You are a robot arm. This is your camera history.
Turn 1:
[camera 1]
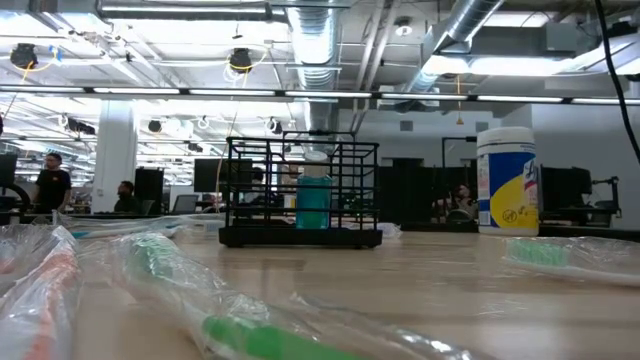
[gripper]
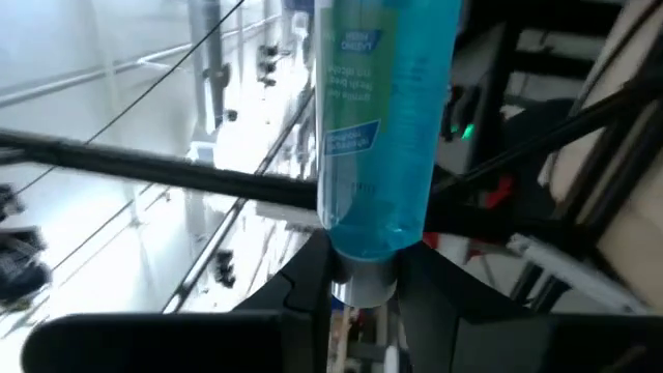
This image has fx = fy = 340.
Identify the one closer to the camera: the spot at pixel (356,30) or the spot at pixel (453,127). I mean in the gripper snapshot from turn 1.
the spot at pixel (356,30)
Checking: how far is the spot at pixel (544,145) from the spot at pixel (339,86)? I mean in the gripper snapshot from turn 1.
392 millimeters
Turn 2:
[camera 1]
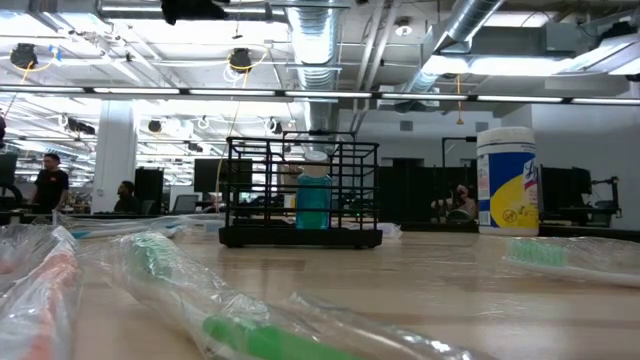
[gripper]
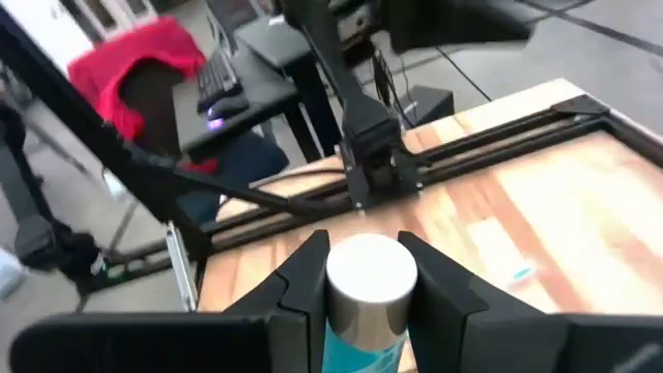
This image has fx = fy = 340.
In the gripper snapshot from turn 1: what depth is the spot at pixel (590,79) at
493 millimeters
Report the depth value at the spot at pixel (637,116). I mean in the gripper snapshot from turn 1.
390 millimeters
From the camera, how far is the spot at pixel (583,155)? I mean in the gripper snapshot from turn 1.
467 millimeters
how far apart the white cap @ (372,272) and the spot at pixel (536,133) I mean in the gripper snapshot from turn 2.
597 millimeters
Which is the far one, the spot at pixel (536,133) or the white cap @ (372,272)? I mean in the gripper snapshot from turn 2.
the spot at pixel (536,133)
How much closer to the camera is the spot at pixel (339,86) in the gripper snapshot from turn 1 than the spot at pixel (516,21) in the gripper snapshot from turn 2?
88 millimeters
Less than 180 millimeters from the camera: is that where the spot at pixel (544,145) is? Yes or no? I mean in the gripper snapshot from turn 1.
no
